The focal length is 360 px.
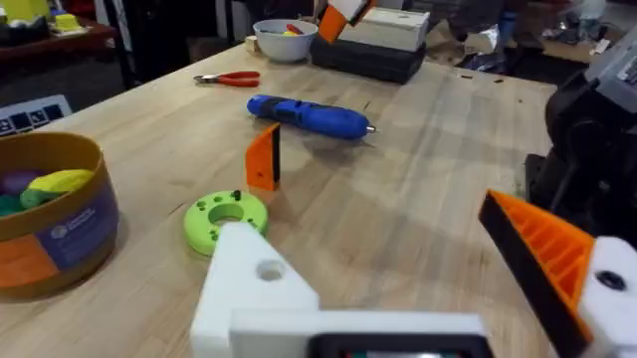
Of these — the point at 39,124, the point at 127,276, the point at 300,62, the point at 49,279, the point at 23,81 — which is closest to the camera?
the point at 49,279

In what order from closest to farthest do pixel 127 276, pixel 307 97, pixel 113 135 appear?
1. pixel 127 276
2. pixel 113 135
3. pixel 307 97

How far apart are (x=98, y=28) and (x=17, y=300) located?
1411mm

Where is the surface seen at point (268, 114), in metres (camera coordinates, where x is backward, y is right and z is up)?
(-0.599, -0.078, 0.112)

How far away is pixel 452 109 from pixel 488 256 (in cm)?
37.9

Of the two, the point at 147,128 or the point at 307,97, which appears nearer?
the point at 147,128

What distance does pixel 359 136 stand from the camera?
55.5 centimetres

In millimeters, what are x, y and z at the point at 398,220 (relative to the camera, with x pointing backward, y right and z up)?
(-427, 98, -44)

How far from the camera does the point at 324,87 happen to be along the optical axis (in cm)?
75.1

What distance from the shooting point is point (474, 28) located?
4.944 feet

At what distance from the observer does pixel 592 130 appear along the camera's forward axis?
34.6 centimetres

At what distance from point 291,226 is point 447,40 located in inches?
51.30

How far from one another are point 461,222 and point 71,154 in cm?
43.2

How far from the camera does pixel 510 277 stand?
1.196 ft

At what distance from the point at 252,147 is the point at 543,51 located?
141.7 cm

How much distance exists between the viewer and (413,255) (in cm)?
38.3

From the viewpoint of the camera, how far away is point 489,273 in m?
0.37

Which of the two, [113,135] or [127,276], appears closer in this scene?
[127,276]

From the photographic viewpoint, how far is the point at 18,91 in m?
2.63

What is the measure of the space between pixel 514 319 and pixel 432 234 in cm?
11.6

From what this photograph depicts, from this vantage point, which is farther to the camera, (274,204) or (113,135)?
(113,135)

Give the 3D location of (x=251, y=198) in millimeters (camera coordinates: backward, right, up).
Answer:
(-413, -73, -18)

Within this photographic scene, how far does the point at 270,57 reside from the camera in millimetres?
845
